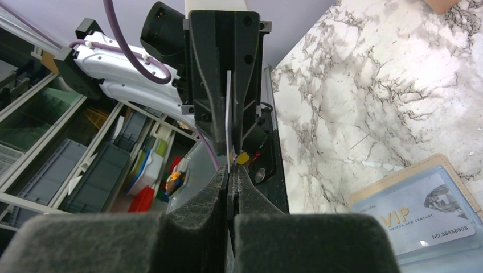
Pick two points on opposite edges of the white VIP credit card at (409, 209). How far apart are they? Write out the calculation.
Real size ≈ 5.4 cm
Endpoints: (401, 187), (423, 247)
Size in the image = √((423 - 401)² + (247 - 187)²) = 64 px
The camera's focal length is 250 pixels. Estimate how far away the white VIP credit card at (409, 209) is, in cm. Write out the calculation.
Depth = focal length · real size / size in the image = 250 · 5.4 / 64 = 21.1 cm
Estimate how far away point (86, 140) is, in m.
2.22
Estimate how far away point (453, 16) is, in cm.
28.7
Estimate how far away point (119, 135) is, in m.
2.33
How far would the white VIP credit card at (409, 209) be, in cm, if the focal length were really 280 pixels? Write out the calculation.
Depth = focal length · real size / size in the image = 280 · 5.4 / 64 = 23.6 cm
